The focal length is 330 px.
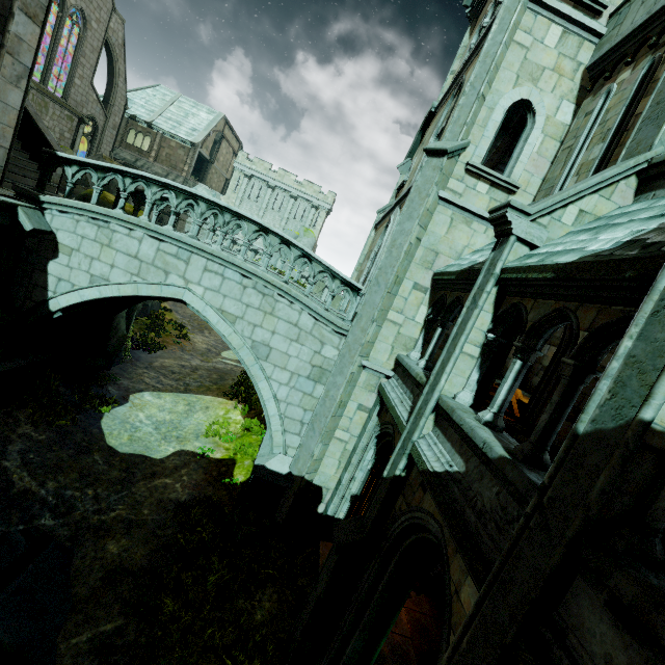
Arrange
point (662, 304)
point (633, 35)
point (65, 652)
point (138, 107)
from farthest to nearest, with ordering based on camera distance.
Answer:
1. point (138, 107)
2. point (633, 35)
3. point (65, 652)
4. point (662, 304)

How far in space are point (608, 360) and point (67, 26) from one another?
146 feet

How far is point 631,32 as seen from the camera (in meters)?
6.84

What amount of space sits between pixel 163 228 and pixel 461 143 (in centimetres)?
773

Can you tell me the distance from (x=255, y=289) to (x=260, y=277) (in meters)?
0.37

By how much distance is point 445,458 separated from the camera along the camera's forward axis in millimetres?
5000

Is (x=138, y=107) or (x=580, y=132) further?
(x=138, y=107)

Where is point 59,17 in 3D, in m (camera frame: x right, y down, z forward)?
(-20.41, -23.59, 24.88)

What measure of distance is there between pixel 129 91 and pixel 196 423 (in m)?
48.8

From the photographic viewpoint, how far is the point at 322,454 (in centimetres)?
944

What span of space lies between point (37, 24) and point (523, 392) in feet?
62.9

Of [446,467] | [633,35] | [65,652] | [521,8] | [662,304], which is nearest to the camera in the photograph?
[662,304]

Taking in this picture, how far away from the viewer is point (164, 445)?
1140 cm

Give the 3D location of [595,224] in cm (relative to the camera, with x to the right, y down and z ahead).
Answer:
(388, -158, 489)

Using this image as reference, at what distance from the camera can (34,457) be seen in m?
8.59

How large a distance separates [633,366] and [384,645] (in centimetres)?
871

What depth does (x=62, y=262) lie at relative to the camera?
8781 mm

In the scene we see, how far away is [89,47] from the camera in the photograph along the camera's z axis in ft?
91.9

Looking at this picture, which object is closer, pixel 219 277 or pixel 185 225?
pixel 219 277

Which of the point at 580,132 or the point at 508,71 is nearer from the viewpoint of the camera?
the point at 580,132

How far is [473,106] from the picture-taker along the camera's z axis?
26.2ft

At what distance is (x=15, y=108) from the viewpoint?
864 centimetres

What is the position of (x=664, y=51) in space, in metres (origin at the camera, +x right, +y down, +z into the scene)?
(6.03, -5.11, 6.04)
